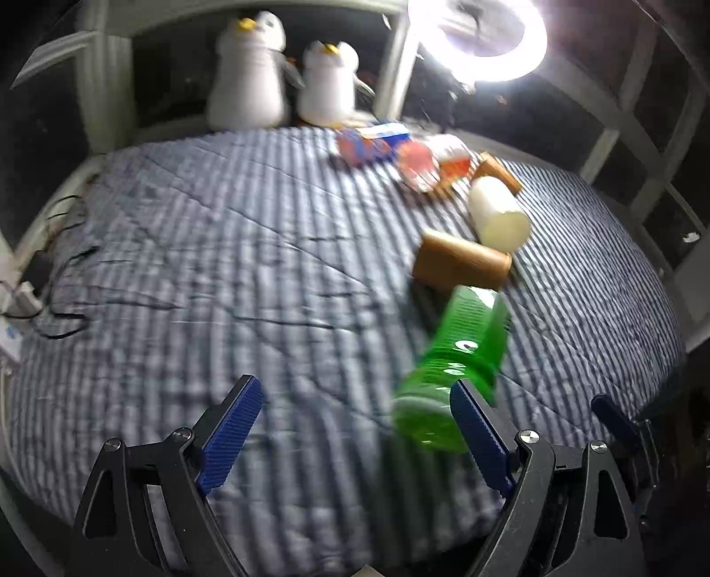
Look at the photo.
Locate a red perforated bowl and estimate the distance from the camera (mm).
no red perforated bowl visible

From where this photo was taken, how far away is the cream cup? Give it in mm. Leave out the unit.
294

Does this frame include the brown paper cup? Write 1 for yes and 0 for no.
1

How far are the surface at (x=271, y=286) and the surface at (x=147, y=296) from each other? Give it in mm. Leave out the unit.
135

What's the distance from my viewpoint to the green plastic cup? Give it in mm. Leave out the unit.
169

Please determine how far apart the surface at (x=237, y=242) and the surface at (x=156, y=420) are. Give it in mm. Leave out the unit.
202

